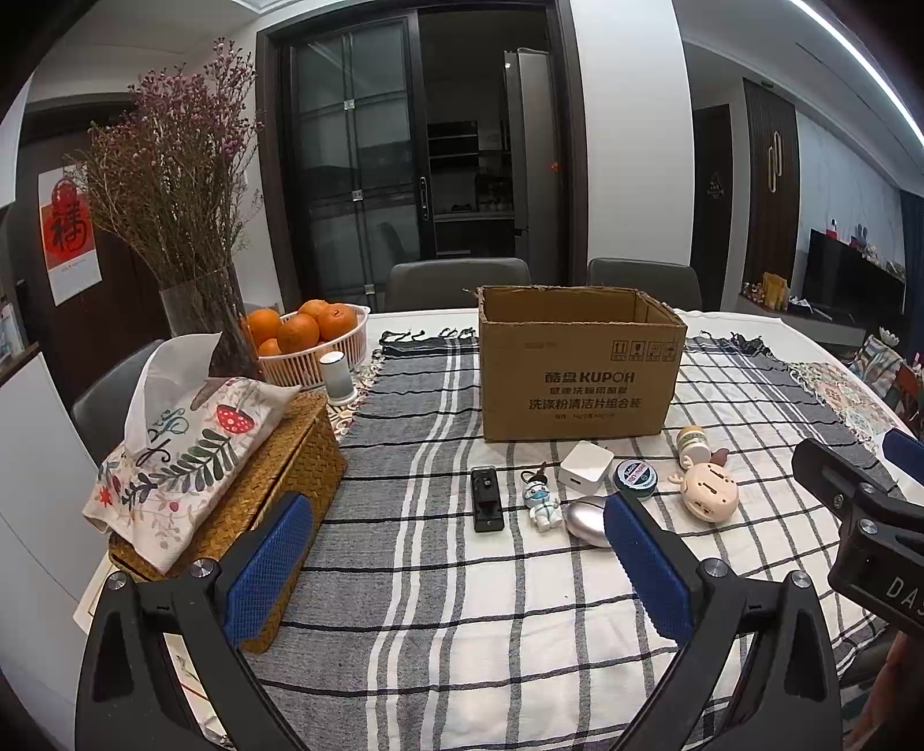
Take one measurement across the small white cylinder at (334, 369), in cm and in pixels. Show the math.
True size ≈ 8.2 cm
Endpoints: (328, 351), (345, 404)
Apparent size = √((345 - 328)² + (404 - 351)²) = 56 px
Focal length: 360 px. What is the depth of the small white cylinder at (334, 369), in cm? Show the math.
Depth = focal length × true size / apparent size = 360 × 8.2 / 56 = 52.7 cm
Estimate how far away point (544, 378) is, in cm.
36.2
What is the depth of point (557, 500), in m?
0.316
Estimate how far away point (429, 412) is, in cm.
48.3
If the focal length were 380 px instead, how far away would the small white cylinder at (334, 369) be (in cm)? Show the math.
Depth = focal length × true size / apparent size = 380 × 8.2 / 56 = 55.6 cm
